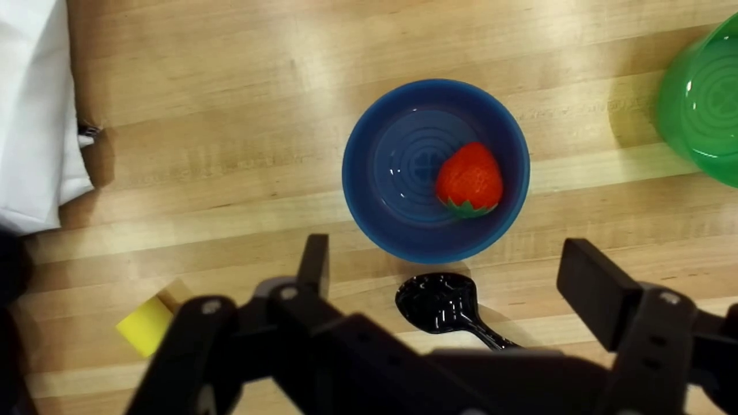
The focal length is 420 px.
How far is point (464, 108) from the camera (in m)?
0.278
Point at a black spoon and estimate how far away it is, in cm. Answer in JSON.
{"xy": [436, 295], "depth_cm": 32.6}
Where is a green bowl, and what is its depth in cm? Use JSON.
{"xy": [698, 94], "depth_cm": 30.2}
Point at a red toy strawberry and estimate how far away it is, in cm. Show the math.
Location: (470, 177)
Opposite edges: (446, 205), (496, 161)
Apparent size = sqrt((496 - 446)^2 + (205 - 161)^2) = 67 px
Actual size: about 4.3 cm
Depth = focal length * actual size / apparent size = 420 * 4.3 / 67 = 27.0 cm
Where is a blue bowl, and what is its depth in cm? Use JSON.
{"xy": [434, 116], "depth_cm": 29.6}
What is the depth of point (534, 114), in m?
0.317
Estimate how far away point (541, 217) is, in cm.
33.3
